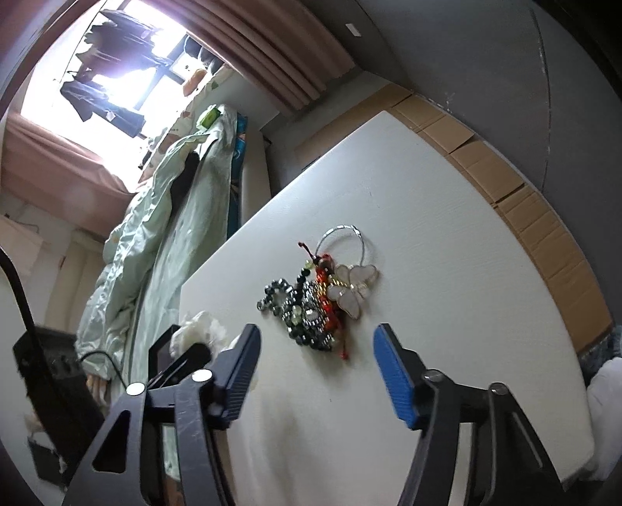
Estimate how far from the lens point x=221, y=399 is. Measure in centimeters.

6.9 centimeters.

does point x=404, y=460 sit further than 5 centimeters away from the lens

Yes.

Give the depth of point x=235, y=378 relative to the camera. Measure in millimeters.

76 millimeters.

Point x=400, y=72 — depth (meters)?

0.741 meters.

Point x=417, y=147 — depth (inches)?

6.9 inches.

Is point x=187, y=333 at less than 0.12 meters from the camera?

No.

